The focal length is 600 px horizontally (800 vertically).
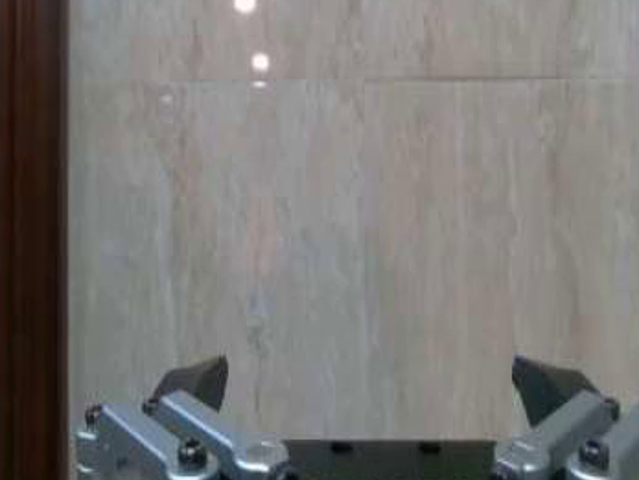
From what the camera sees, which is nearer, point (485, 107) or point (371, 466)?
point (371, 466)

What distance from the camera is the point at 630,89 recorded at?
1.699ft

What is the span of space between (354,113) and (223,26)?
4.89 inches

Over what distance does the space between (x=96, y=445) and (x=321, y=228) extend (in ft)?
1.174

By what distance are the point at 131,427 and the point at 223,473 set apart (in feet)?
0.086

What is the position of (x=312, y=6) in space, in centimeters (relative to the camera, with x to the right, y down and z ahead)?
(-0.6, -15.2, 50.4)

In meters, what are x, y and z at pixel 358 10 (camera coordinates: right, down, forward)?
(0.034, -0.151, 0.506)

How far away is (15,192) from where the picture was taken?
47.6 centimetres

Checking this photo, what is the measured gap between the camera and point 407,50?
0.508 meters

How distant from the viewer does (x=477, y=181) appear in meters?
0.509

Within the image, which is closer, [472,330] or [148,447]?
[148,447]

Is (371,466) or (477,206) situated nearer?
(371,466)

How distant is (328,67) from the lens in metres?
0.504

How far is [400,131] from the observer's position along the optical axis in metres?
0.506

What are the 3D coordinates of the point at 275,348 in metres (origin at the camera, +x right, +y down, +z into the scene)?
(-0.036, 0.066, 0.498)

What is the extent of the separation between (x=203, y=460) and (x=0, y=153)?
42.6 cm

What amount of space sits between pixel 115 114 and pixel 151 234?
0.081 metres

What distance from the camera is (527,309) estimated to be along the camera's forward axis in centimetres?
51.0

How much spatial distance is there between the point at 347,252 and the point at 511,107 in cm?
17.4

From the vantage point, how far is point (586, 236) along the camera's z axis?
51.4cm

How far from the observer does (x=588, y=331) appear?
51.3 cm
